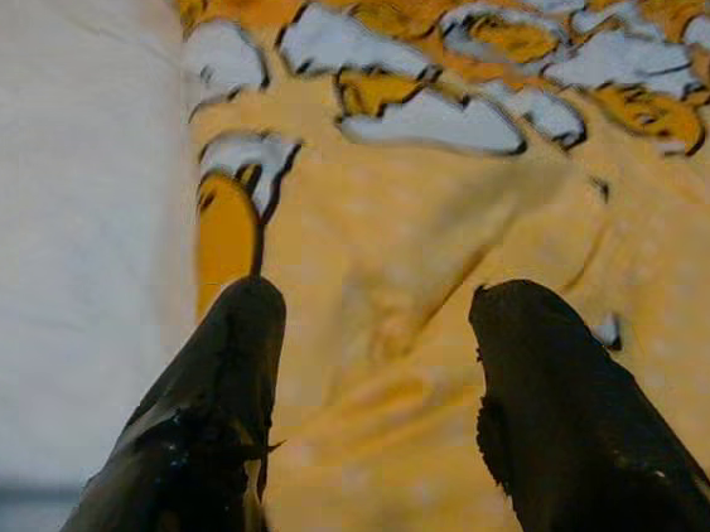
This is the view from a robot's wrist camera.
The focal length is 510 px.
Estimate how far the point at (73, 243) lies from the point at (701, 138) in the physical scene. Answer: About 50.9 centimeters
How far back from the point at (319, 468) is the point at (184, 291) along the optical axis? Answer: About 9.6 centimeters
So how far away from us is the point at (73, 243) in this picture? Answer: About 31.3 centimeters
